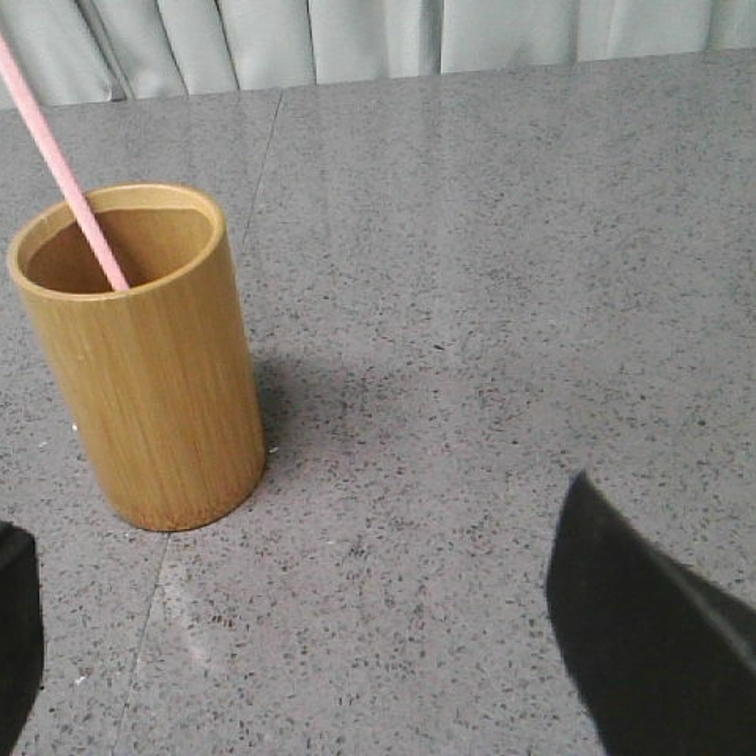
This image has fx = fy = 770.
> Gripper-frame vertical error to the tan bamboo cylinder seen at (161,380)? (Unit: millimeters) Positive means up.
-37
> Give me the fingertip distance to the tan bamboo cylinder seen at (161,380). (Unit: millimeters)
179
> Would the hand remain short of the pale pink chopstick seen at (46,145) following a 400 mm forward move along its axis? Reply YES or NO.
NO
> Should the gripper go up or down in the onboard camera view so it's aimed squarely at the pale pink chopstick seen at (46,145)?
up
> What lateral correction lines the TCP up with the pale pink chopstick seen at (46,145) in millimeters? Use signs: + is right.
-93
